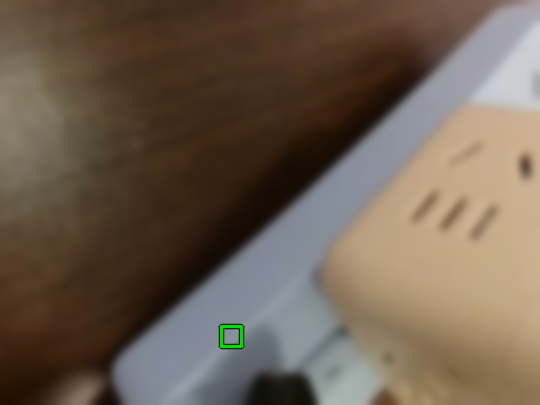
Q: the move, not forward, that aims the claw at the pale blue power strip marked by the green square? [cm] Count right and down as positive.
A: (-0.9, -1.3)
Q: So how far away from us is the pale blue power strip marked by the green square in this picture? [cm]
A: 9.2
